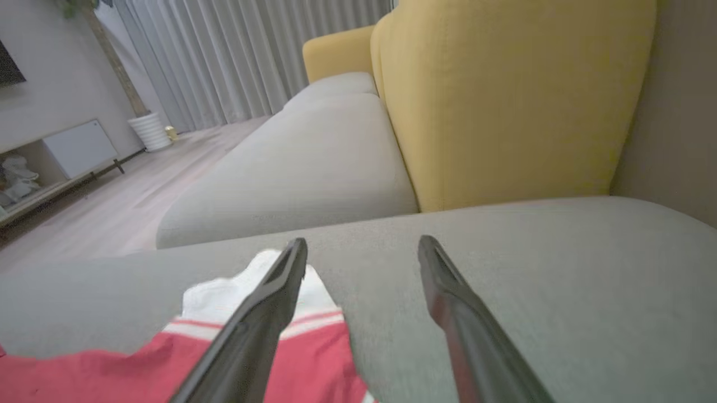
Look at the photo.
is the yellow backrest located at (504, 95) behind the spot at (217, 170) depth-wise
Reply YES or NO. NO
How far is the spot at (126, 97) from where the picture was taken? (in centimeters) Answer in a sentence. Looking through the camera, the spot at (126, 97) is about 288.6 cm away.
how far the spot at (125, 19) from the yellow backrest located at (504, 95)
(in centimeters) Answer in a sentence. The spot at (125, 19) and the yellow backrest located at (504, 95) are 441.0 cm apart.
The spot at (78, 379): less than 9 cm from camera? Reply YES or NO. NO
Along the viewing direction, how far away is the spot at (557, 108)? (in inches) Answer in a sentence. The spot at (557, 108) lies at roughly 14.4 in from the camera.
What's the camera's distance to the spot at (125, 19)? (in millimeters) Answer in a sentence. The estimated depth of the spot at (125, 19) from the camera is 2961 mm.
